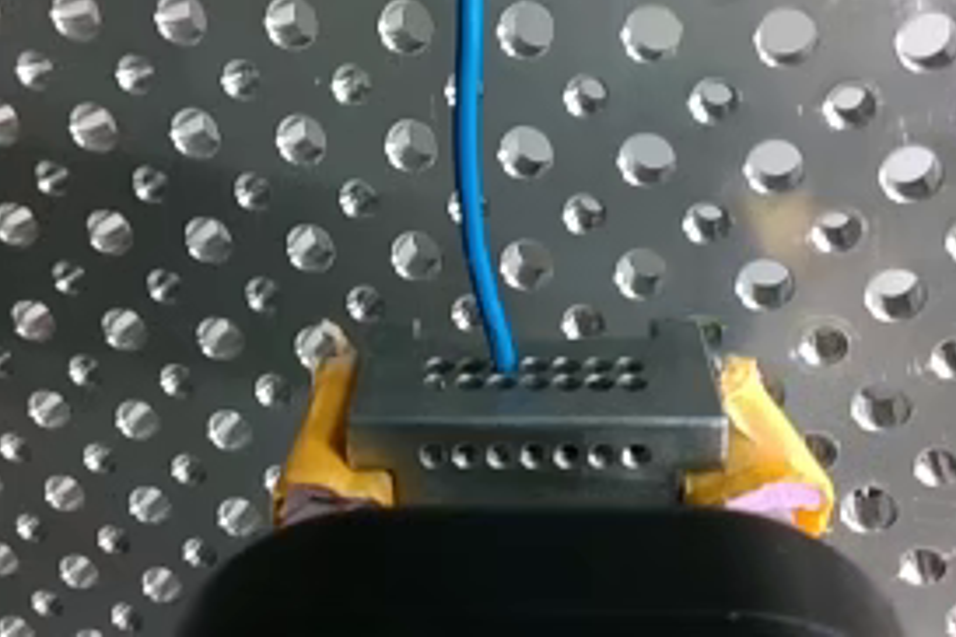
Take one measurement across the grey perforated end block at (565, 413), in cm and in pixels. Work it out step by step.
Real size ≈ 4.0 cm
Edges: (351, 413), (723, 413)
Size in pixels = 723 − 351 = 372 px
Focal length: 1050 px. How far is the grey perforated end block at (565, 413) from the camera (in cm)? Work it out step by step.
Distance = focal length × real size / size in pixels = 1050 × 4.0 / 372 = 11.3 cm
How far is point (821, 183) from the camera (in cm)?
16.5
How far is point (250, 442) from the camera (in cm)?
20.8
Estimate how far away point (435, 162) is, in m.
0.178
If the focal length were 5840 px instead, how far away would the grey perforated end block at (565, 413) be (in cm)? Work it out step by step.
Distance = focal length × real size / size in pixels = 5840 × 4.0 / 372 = 62.8 cm
